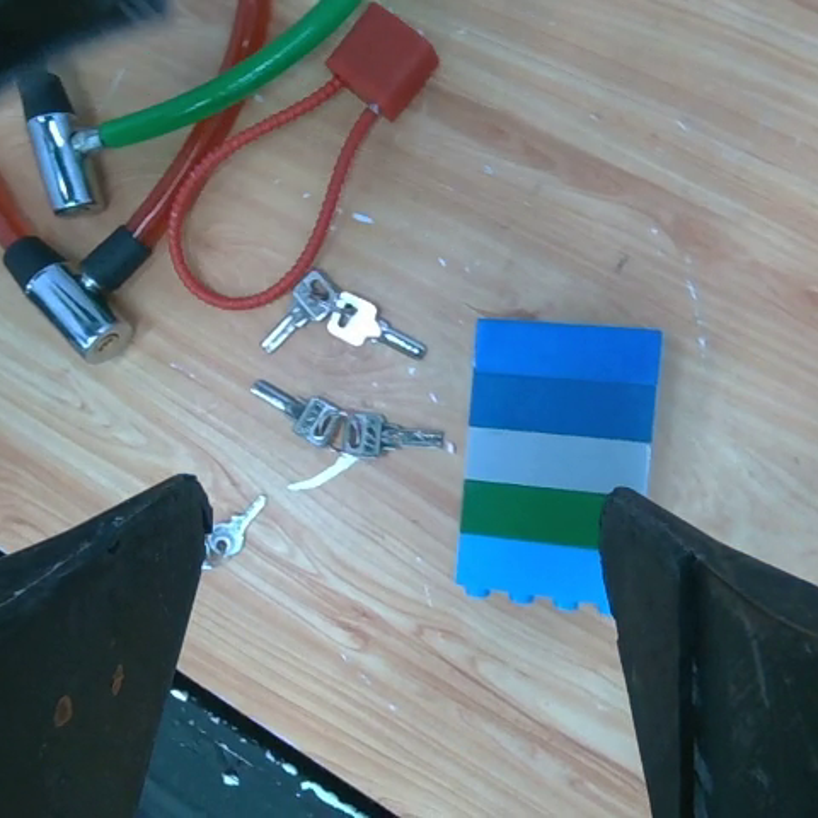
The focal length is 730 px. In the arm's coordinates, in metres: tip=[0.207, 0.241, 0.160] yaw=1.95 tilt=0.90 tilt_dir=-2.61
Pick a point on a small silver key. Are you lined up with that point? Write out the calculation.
Small silver key: at (312, 297)
Where the gripper would land if lowered vertically: (477, 457)
Gap right in the image ≈ -0.070 m
Gap up in the image ≈ 0.064 m
Image right, in the arm's axes = (cos(yaw), sin(yaw)) = (cos(1.95), sin(1.95)) = (-0.370, 0.929)
Image up, in the arm's axes = (-sin(yaw), cos(yaw)) = (-0.929, -0.370)
Move = gap right × image right + gap up × image up = -0.070 × (-0.370, 0.929) + 0.064 × (-0.929, -0.370) = (-0.034, -0.089) m
Target = tip + move = (0.207, 0.241) + (-0.034, -0.089) = (0.173, 0.152) m
Distance to move = √((-0.034)² + (-0.089)²) = 0.095 m
Lined up (within 0.02 m)? 0.095 ≥ 0.02, so no
